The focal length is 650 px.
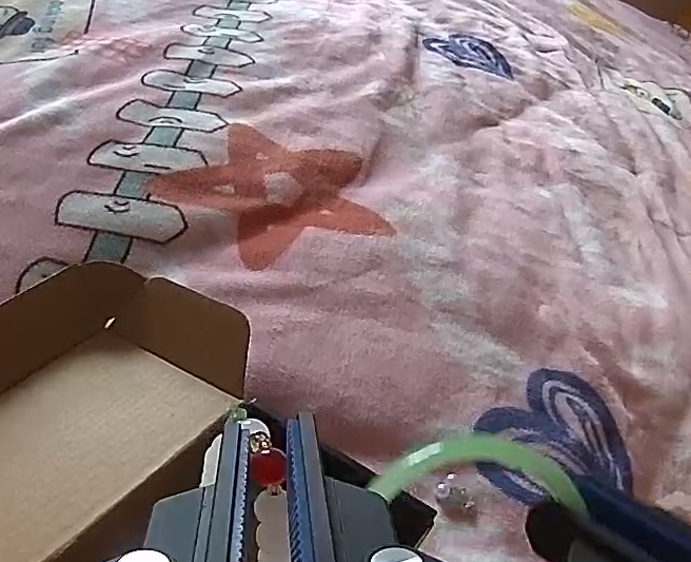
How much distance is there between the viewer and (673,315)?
49.2cm

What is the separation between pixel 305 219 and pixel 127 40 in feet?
0.923

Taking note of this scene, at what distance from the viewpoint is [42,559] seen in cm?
21.2

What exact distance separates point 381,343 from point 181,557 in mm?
302

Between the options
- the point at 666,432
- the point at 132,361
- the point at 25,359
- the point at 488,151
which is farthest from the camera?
the point at 488,151

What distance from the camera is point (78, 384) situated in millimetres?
289

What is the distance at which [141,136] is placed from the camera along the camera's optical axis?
45.7 cm

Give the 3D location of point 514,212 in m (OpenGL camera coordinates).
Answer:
(0.144, 0.057, -0.536)

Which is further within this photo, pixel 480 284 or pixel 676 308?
pixel 676 308

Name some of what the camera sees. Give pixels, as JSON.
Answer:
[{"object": "red bead", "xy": [270, 467]}]

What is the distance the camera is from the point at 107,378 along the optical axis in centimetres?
29.7

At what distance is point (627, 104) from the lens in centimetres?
81.7

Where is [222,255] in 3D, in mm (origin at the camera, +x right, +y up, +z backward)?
(-77, 16, -403)

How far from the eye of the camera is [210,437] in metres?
0.280

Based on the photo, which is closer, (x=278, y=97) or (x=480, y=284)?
(x=480, y=284)

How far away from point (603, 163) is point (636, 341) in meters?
0.265

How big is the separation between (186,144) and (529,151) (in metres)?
0.349

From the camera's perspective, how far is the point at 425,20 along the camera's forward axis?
32.63 inches
